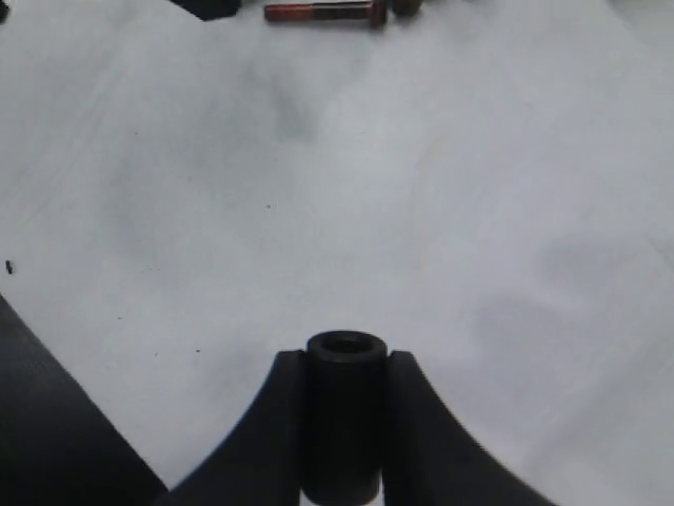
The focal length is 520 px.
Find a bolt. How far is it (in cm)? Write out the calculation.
Location: (293, 15)
Endpoints: (264, 14), (387, 14)
Apparent size = 387 − 264 = 123 px
Physical size ≈ 7.3 cm
Distance from the camera = focal length × physical size ÷ apparent size = 520 × 7.3 ÷ 123 = 30.9 cm
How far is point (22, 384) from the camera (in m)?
0.297
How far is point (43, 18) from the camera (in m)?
0.316
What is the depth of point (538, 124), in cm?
31.3
